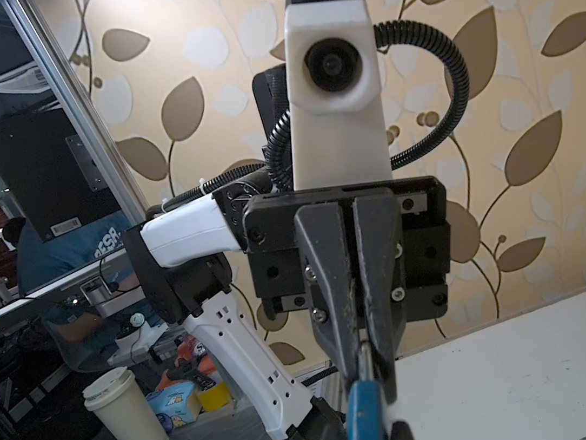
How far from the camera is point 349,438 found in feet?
0.276

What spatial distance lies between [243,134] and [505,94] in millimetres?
502

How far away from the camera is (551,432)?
17.09 inches

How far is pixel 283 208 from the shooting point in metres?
0.176

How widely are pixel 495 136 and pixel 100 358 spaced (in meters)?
1.608

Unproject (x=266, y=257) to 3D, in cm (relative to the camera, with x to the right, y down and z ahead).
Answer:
(-1.2, 1.8, 19.6)

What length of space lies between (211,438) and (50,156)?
63.8cm

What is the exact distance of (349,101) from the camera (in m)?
0.145

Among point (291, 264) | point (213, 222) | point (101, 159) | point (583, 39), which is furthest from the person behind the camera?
point (101, 159)

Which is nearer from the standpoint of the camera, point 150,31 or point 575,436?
point 575,436

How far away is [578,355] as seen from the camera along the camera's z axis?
50.9 centimetres

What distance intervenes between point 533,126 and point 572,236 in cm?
24.1

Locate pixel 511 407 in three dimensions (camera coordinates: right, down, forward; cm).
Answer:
(33.8, 27.4, 49.8)

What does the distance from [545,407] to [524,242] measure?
0.331 m

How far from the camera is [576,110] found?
0.606 m

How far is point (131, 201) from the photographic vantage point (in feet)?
2.611

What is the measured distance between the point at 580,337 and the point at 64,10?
1.042 metres

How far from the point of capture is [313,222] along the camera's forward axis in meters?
0.161

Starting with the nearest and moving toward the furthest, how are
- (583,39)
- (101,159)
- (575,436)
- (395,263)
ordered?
(395,263) → (575,436) → (583,39) → (101,159)

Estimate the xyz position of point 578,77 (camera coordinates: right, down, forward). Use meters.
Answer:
(0.531, -0.252, 0.592)

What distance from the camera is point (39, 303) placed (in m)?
0.865

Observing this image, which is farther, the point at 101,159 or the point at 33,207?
the point at 33,207
